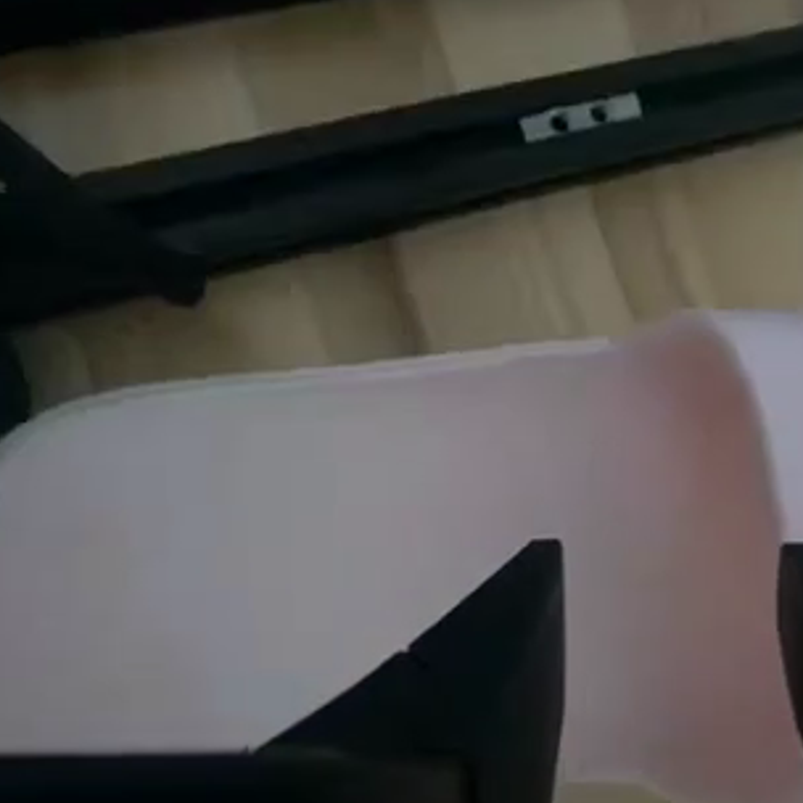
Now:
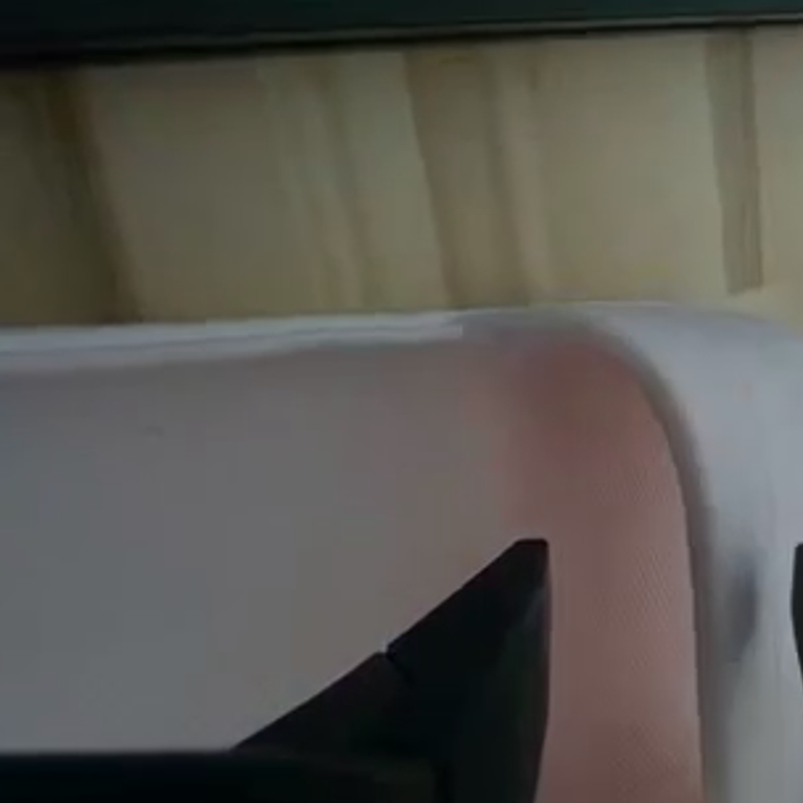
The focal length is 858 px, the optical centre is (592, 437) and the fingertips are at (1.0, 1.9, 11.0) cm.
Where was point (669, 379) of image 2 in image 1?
[750, 372]
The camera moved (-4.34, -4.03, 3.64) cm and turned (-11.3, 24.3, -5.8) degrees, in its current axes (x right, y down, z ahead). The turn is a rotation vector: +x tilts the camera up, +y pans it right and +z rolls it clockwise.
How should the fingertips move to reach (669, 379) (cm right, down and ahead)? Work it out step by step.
In image 1: (750, 372)
Lens distortion: small
Corrected for the turn = (750, 372) rotated by (11.3, -24.3, 5.8) degrees = (394, 191)
Disparity in x = 394 - 669 = -275 px
Pixels from centre = 394 - 592 = -198 px
Depth = (focal length * move right - pixels from centre * move ahead) / disparity = (858 * (-4.34) - (-198) * 3.64) / (-275) = (-3723.72 - (-720.72)) / (-275) = -3003 / (-275) = 10.9 cm
Right of the camera = (x - centre x) * depth / focal length = (669 - 592) * 10.9 / 858 = 1.0 cm
Down from the camera = (y - centre y) * depth / focal length = (379 - 437) * 10.9 / 858 = -0.7 cm
From the fingertips = (right, down, depth) - fingertips = (1.0, -0.7, 10.9) - (1.0, 1.9, 11.0) = (0.0, -2.6, -0.1) cm
Between the fingers? no
